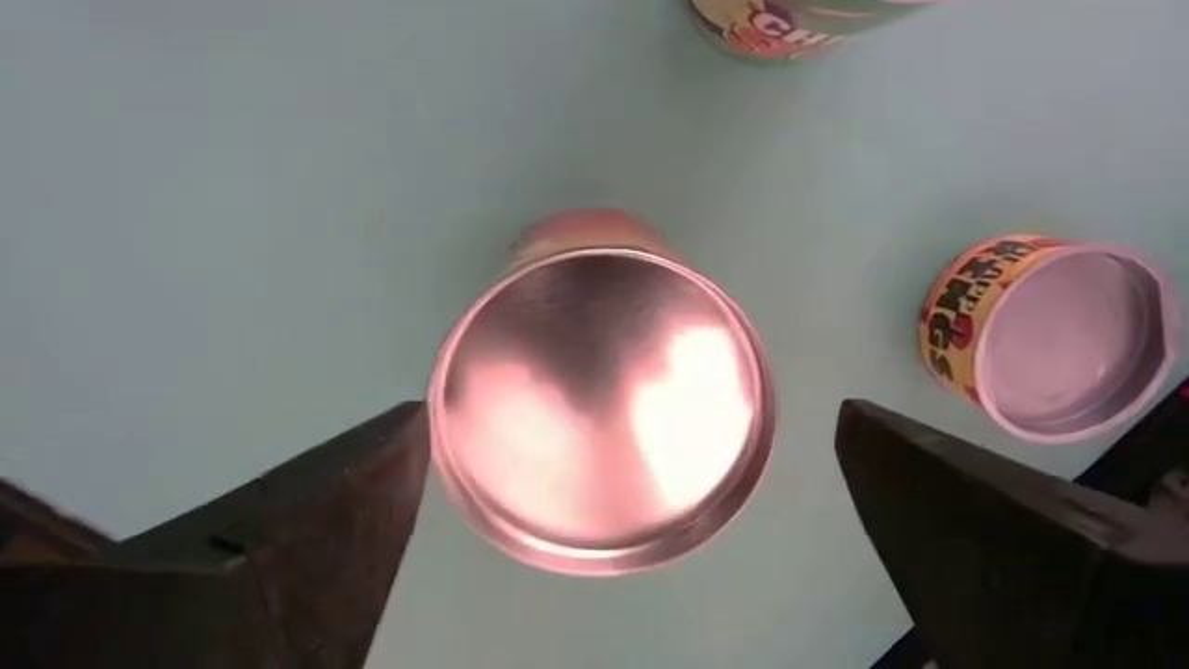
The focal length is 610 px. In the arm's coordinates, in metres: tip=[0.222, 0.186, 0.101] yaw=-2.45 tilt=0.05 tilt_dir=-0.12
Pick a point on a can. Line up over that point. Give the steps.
Can: at (1050, 313)
Going straight down, the gripper lands at: (644, 378)
Offset right in the picture ≈ 0.133 m
Offset up in the picture ≈ -0.004 m
Picture right, in the arm's axes = (cos(yaw), sin(yaw)) = (cos(-2.45), sin(-2.45)) = (-0.770, -0.638)
Picture up, in the arm's axes = (-sin(yaw), cos(yaw)) = (0.638, -0.770)
Move = offset right × picture right + offset up × picture up = 0.133 × (-0.770, -0.638) + (-0.004) × (0.638, -0.770) = (-0.105, -0.082) m
Goal = tip + move = (0.222, 0.186) + (-0.105, -0.082) = (0.117, 0.104) m
Length of the move = √((-0.105)² + (-0.082)²) = 0.133 m
Lined up already (within 0.02 m)? 0.133 ≥ 0.02, so no
